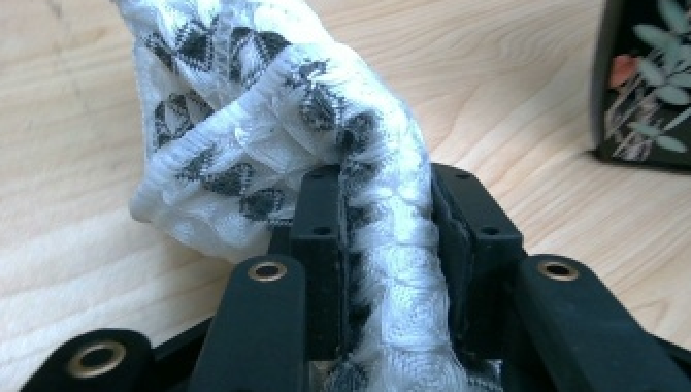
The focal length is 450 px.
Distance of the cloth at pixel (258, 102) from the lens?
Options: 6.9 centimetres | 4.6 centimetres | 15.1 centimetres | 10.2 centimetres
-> 10.2 centimetres
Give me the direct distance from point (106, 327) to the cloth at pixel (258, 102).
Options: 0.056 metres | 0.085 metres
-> 0.085 metres
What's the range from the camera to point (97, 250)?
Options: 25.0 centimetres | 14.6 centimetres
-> 14.6 centimetres
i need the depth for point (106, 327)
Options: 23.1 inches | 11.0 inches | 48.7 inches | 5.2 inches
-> 5.2 inches
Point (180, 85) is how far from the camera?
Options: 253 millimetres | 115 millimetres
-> 115 millimetres
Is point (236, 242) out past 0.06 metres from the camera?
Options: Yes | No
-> Yes
